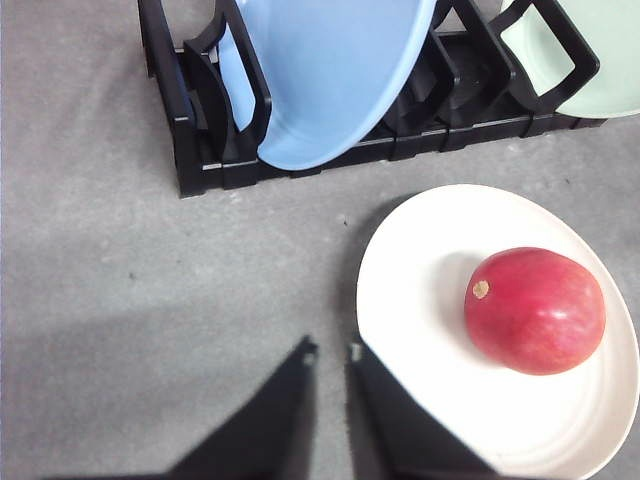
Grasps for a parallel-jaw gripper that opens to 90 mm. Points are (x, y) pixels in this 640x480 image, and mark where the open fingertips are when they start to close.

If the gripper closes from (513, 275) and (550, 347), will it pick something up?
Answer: No

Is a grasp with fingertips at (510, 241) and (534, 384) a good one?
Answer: Yes

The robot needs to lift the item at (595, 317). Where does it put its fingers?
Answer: [[493, 245], [573, 381]]

